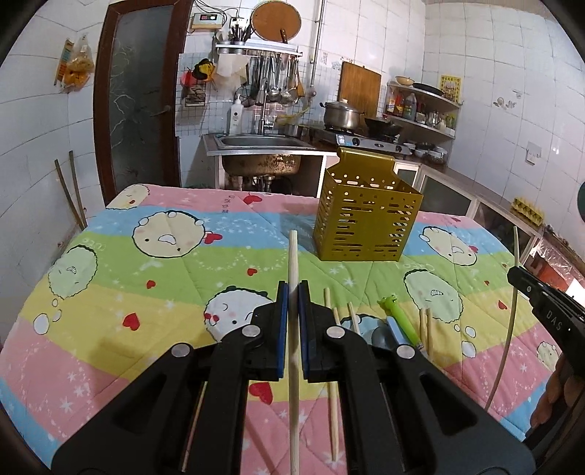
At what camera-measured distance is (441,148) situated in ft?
5.56

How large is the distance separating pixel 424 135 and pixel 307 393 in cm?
245.2

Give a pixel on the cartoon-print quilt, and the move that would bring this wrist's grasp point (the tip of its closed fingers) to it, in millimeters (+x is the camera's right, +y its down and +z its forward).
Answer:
[109, 292], offset (-244, 45, 89)

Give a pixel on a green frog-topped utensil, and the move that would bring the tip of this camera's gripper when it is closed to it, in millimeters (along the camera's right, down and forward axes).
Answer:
(396, 318), offset (134, 75, 125)

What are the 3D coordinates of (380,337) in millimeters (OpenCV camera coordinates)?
(106, 126, 236)

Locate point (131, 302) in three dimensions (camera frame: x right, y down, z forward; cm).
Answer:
(-20.1, 8.7, 22.1)

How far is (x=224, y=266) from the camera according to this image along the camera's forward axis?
0.31 meters

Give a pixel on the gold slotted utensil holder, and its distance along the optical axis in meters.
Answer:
[365, 223], 0.328 meters

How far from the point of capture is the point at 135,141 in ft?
3.89

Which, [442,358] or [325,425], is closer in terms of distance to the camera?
[325,425]

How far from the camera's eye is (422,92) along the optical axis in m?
1.48

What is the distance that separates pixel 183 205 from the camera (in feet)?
1.43

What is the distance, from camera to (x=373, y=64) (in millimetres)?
1496

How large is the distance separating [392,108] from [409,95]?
0.23m

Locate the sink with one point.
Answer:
(259,144)

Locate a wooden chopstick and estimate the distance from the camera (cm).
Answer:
(293, 263), 13.3 cm

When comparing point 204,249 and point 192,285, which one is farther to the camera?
point 204,249

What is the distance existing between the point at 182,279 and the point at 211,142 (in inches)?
39.85

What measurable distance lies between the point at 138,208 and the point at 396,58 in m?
2.38

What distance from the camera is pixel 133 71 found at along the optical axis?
910mm

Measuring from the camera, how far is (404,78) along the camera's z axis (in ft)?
4.96

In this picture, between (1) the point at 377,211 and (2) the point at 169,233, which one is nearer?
(1) the point at 377,211
